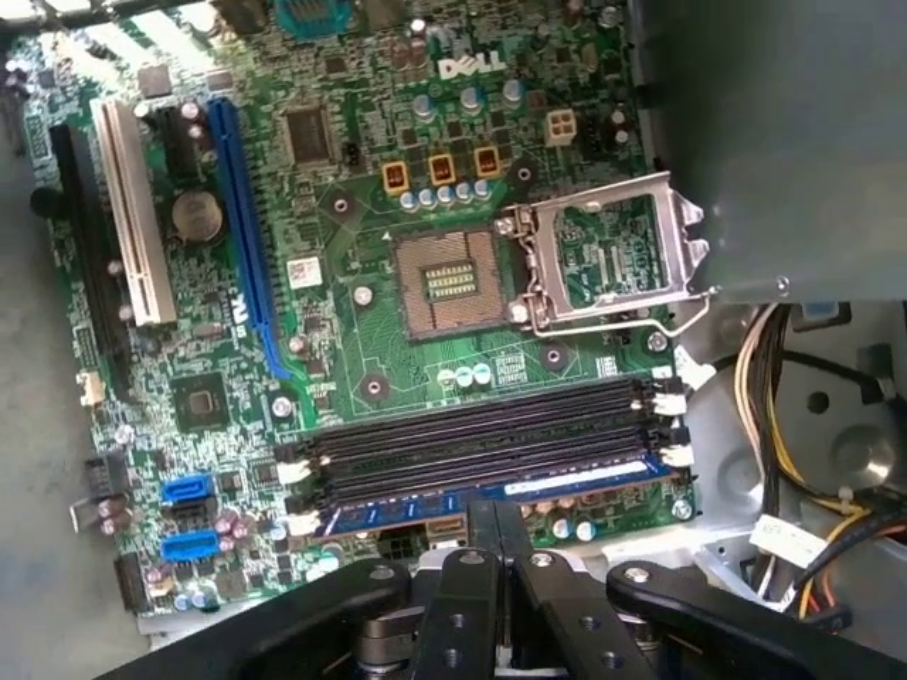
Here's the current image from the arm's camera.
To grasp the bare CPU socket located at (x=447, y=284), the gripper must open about 0.040 metres.
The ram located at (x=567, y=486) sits 0.205 metres from the camera.
